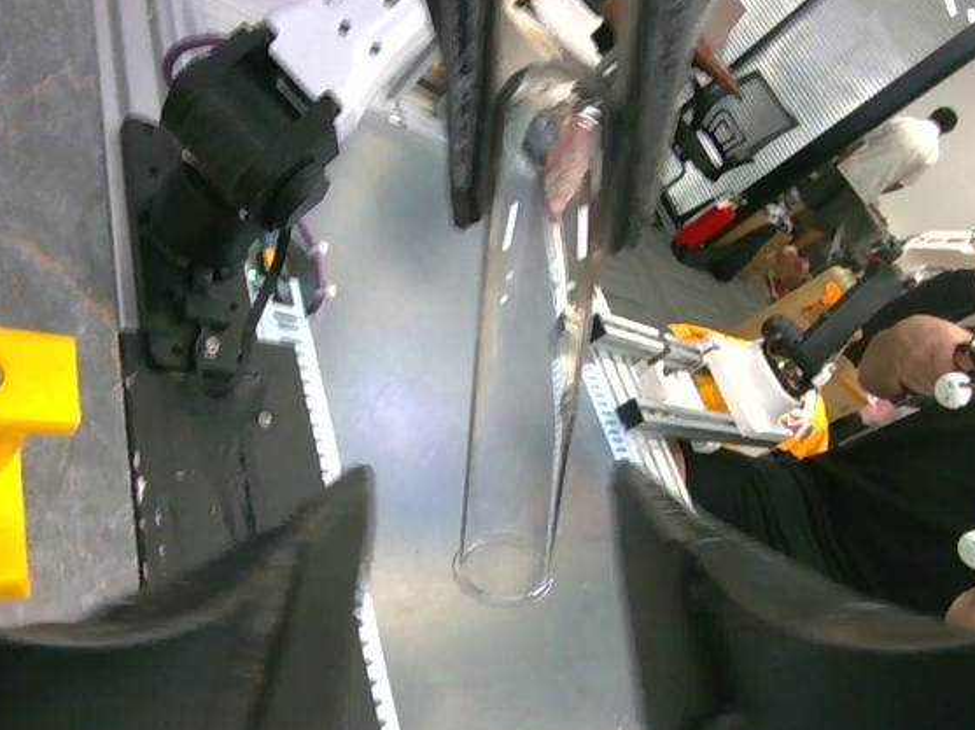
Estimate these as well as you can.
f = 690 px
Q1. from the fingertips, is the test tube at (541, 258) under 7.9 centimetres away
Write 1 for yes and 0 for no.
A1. 1

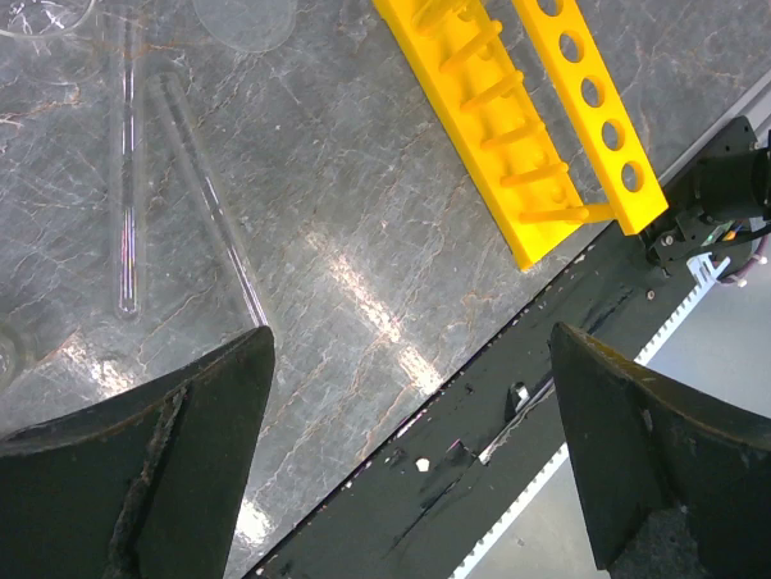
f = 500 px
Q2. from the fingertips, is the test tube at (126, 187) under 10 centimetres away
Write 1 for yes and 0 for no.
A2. 0

